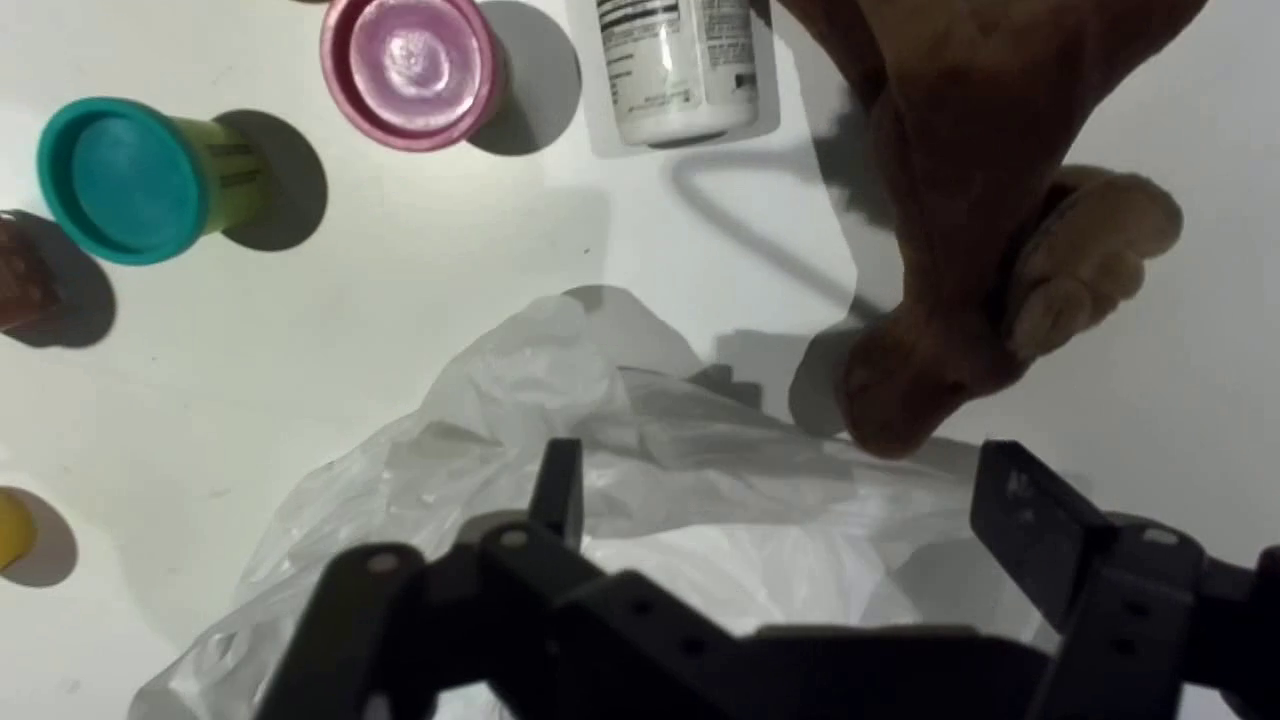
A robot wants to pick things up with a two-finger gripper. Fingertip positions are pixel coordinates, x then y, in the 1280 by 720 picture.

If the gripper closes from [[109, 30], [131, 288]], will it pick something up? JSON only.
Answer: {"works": true}

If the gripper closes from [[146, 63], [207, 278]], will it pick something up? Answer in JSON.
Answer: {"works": true}

